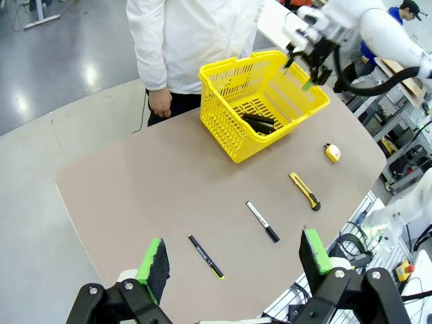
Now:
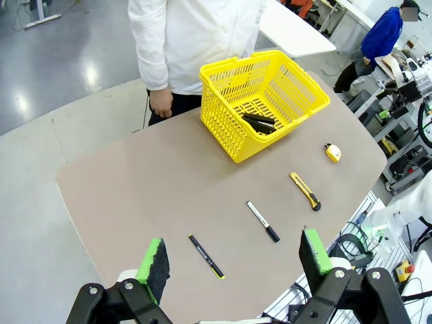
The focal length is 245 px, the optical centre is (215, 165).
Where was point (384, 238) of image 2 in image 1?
[384, 238]
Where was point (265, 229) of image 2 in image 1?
[265, 229]
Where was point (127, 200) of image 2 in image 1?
[126, 200]
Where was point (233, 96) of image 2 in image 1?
[232, 96]
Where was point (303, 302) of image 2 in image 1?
[303, 302]
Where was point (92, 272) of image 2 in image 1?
[91, 272]
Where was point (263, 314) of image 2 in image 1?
[263, 314]
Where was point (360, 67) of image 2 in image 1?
[360, 67]
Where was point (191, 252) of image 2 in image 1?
[191, 253]
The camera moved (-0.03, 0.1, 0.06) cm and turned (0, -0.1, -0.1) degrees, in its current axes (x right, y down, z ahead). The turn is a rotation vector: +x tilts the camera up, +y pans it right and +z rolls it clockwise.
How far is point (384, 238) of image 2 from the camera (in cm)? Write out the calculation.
Match in image 1: (384, 238)
Lens distortion: too large to triangulate
Estimated depth ≈ 86.0 cm
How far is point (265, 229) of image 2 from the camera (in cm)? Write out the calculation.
Match in image 1: (265, 229)
Lens distortion: small
Corrected for the turn = (265, 229) rotated by (0, 0.1, 0.1) degrees = (265, 229)
Parallax in x = 265 − 265 = 0 px, too small to triangulate
Estimated depth ≈ 64.1 cm
